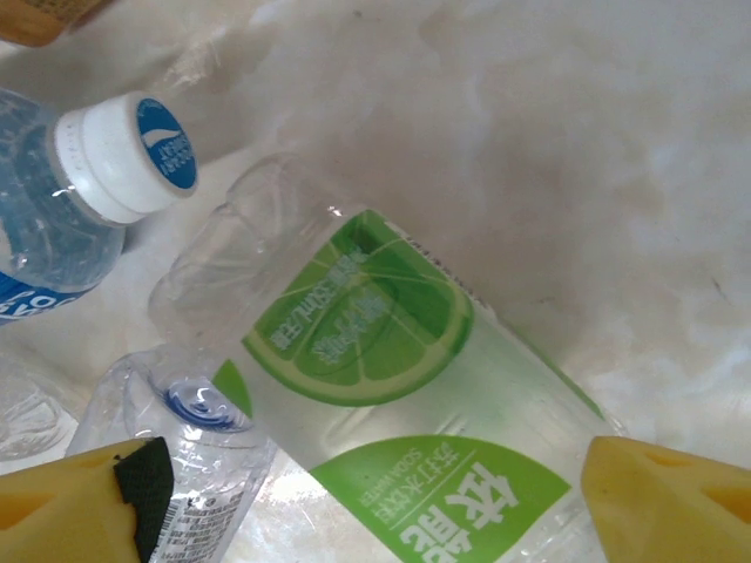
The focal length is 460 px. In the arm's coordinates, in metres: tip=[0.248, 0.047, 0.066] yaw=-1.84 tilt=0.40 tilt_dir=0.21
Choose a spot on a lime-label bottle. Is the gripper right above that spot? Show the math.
Lime-label bottle: at (376, 340)
Going straight down, the gripper lands at: (380, 455)
Offset right in the picture ~ -0.002 m
Offset up in the picture ~ 0.024 m
Picture right, in the arm's axes = (cos(yaw), sin(yaw)) = (cos(-1.84), sin(-1.84)) = (-0.266, -0.964)
Picture up, in the arm's axes = (-sin(yaw), cos(yaw)) = (0.964, -0.266)
Move = offset right * picture right + offset up * picture up = -0.002 * (-0.266, -0.964) + 0.024 * (0.964, -0.266) = (0.024, -0.004) m
Target = tip + move = (0.248, 0.047) + (0.024, -0.004) = (0.272, 0.043) m
Length of the move = sqrt(0.024**2 + (-0.004)**2) = 0.024 m
Lined up (within 0.02 m)? 0.024 >= 0.02, so no
